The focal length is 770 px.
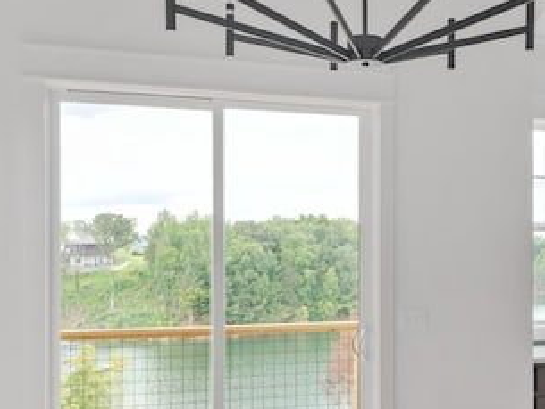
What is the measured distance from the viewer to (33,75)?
12.6 ft

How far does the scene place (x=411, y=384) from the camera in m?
4.10

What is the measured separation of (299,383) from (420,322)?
74 centimetres

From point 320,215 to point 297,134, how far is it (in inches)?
17.8

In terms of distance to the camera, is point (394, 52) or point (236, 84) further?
point (236, 84)

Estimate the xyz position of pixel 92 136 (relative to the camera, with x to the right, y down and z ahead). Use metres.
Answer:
(-0.88, -0.33, 4.04)

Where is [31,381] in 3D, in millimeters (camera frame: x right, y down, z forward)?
(-1114, 832, 3752)

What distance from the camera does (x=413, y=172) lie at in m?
4.19

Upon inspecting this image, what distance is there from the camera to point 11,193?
12.4 ft

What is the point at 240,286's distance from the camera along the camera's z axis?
4.12 meters

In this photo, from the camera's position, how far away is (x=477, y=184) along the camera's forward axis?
427 centimetres

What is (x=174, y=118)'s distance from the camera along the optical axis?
412 cm

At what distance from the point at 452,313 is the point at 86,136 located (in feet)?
7.00

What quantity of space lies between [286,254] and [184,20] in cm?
129

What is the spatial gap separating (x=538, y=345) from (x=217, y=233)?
97.3 inches

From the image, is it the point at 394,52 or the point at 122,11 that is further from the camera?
the point at 122,11

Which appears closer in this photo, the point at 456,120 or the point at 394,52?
the point at 394,52

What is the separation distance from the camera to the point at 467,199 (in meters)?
4.25

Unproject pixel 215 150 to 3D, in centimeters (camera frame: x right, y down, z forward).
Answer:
(-29, -27, 412)

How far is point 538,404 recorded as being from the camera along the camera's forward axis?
441cm

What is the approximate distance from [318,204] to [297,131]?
41 cm
